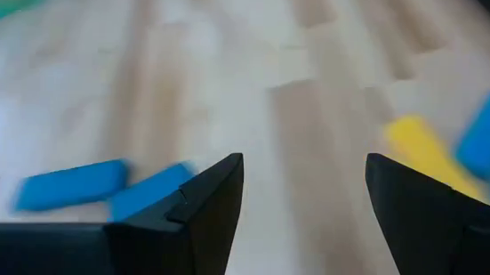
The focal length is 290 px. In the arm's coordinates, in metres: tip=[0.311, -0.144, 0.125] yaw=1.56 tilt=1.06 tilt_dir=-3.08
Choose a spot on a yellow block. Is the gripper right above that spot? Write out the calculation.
Yellow block: at (420, 147)
Going straight down, the gripper lands at: (319, 251)
Offset right in the image ≈ 0.079 m
Offset up in the image ≈ 0.062 m
Image right, in the arm's axes = (cos(yaw), sin(yaw)) = (cos(1.56), sin(1.56)) = (0.011, 1.000)
Image up, in the arm's axes = (-sin(yaw), cos(yaw)) = (-1.000, 0.011)
Move = offset right · image right + offset up · image up = 0.079 · (0.011, 1.000) + 0.062 · (-1.000, 0.011) = (-0.061, 0.080) m
Target = tip + move = (0.311, -0.144) + (-0.061, 0.080) = (0.250, -0.064) m
Length of the move = √((-0.061)² + 0.080²) = 0.101 m
Lined up (within 0.02 m)? 0.101 ≥ 0.02, so no
